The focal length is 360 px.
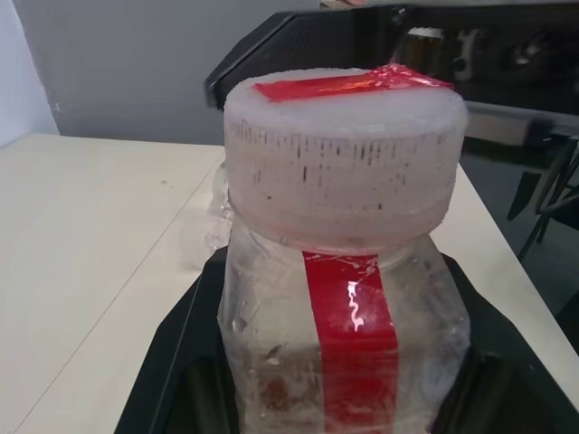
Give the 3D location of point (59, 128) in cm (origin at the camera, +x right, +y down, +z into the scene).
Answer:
(-49.1, -19.3, 75.0)

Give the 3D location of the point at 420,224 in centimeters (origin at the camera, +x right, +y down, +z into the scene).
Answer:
(2.2, 0.1, 6.0)

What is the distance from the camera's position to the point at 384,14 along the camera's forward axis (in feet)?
0.335

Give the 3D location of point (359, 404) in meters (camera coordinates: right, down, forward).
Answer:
(0.012, 0.032, 0.061)

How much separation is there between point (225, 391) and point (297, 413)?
1.3 cm

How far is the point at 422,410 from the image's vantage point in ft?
0.206

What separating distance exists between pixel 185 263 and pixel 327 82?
1.079 feet

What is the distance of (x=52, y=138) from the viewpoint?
69.1cm

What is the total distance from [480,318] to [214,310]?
4.8 cm

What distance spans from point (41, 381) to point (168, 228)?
19.6 centimetres

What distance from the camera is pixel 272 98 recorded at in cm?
6.1

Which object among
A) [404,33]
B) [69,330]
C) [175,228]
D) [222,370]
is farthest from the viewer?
[175,228]

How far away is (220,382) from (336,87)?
5.5 cm

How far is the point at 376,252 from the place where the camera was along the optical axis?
61 millimetres

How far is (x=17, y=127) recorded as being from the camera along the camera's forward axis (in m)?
0.687

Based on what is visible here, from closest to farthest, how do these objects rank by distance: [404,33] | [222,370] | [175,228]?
[222,370]
[404,33]
[175,228]

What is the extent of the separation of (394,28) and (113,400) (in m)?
0.278

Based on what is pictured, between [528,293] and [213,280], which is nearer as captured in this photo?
[213,280]

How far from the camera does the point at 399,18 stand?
101 millimetres

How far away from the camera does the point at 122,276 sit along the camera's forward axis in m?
0.352

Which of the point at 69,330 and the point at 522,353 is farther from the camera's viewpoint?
the point at 69,330

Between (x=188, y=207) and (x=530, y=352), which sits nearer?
(x=530, y=352)

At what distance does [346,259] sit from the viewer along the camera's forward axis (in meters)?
0.061
